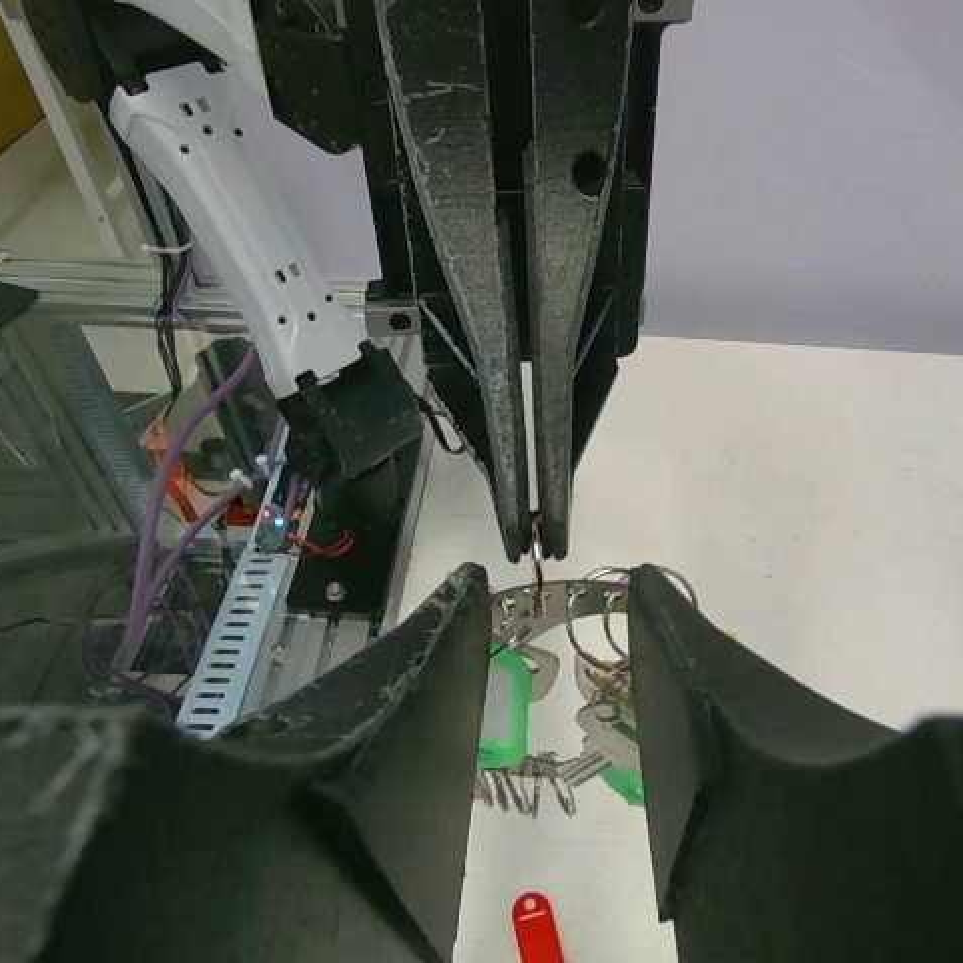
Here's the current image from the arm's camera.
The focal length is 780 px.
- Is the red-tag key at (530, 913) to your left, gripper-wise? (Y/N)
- Y
